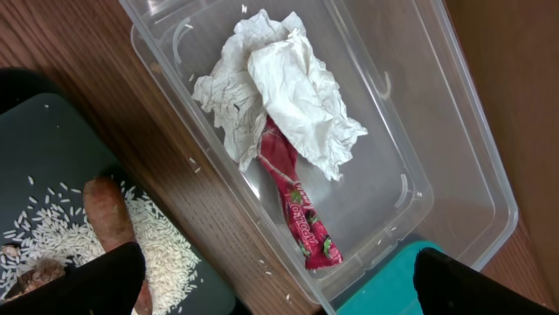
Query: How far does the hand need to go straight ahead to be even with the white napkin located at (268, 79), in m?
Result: approx. 0.154 m
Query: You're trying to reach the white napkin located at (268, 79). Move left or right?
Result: left
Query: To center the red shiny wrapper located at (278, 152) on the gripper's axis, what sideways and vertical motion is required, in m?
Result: 0.003 m to the left / 0.031 m down
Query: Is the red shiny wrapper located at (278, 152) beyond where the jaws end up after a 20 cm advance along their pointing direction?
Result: nope
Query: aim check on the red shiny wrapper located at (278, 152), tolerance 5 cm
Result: yep
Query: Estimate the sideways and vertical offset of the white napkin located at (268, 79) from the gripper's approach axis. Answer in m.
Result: 0.010 m to the left / 0.030 m up
